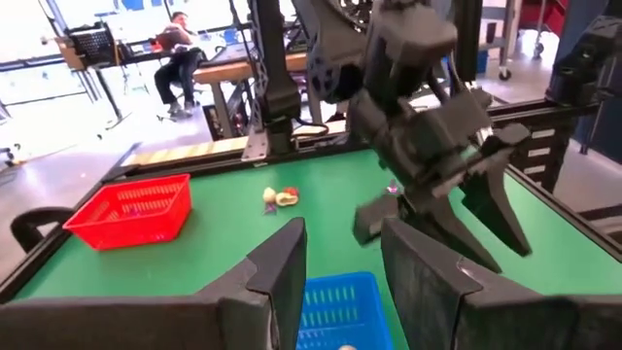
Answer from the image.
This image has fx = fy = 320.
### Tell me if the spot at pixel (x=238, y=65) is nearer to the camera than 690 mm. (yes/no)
no

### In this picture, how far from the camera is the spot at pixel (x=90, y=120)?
roughly 142.4 in

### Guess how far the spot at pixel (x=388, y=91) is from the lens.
roughly 11.7 in

